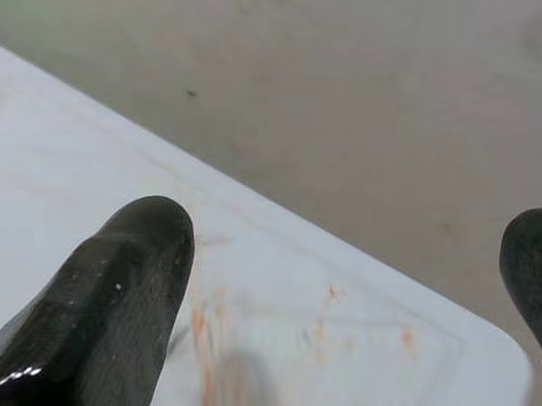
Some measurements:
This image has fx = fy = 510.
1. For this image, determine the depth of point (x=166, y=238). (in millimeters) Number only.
88
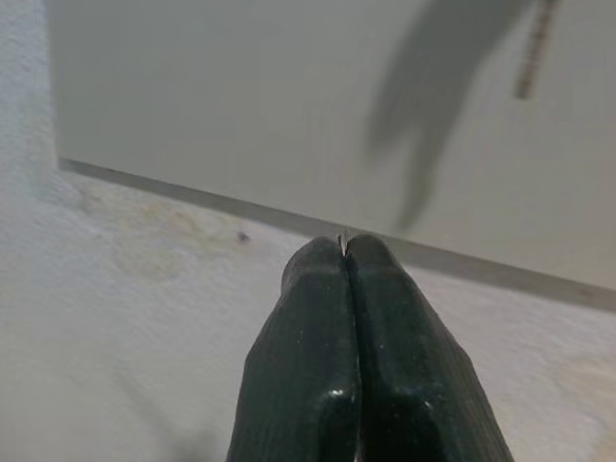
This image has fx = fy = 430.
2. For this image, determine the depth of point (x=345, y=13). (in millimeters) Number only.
141
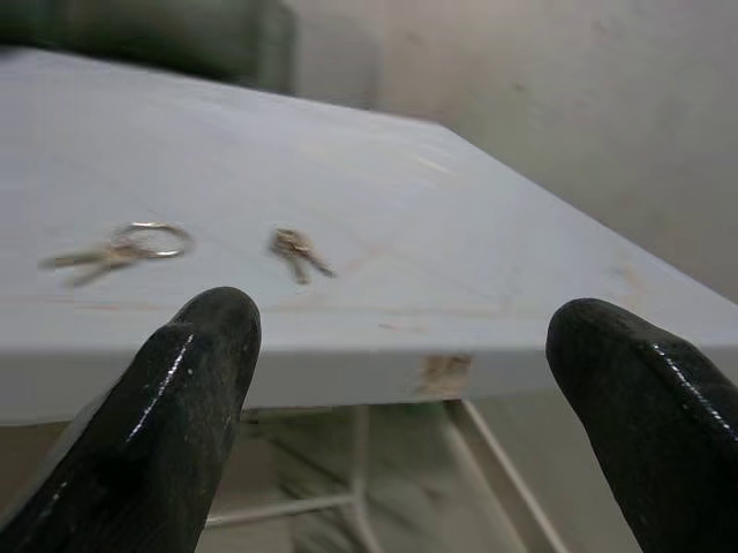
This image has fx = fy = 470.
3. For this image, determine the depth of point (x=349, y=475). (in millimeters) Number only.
981
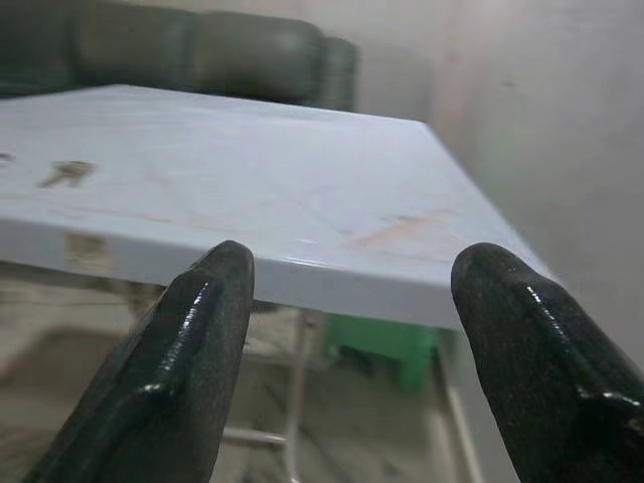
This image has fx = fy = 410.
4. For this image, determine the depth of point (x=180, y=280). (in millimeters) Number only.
74
